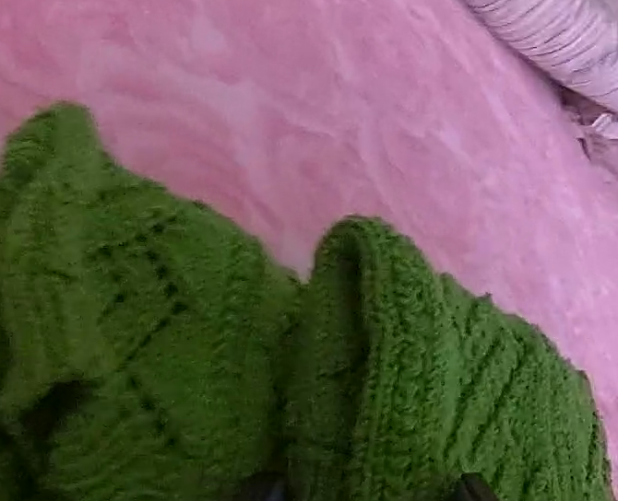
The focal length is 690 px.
The camera sees the surface at 327,119 at a depth of 34.5cm.
The surface at 228,380 sits 15.4cm from the camera.
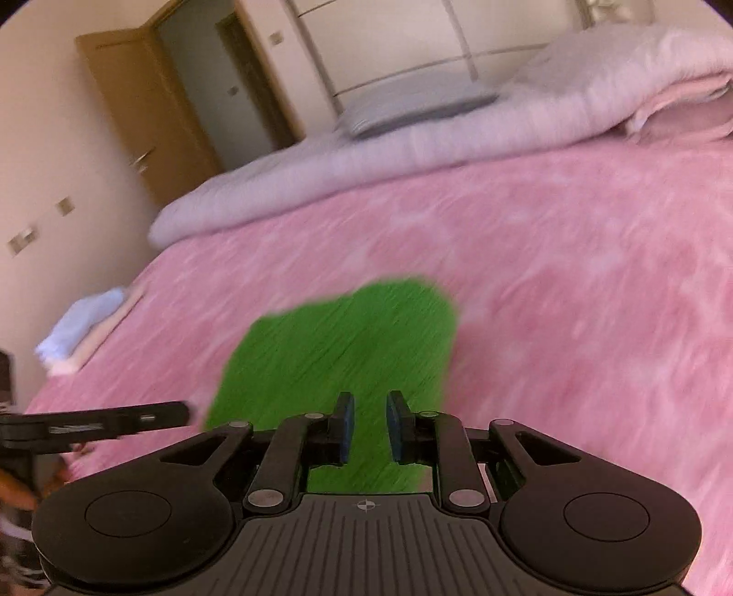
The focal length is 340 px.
The camera sees the surface at 642,259 at a depth of 26.0cm.
The surface at 572,358 sits 21.6cm from the camera.
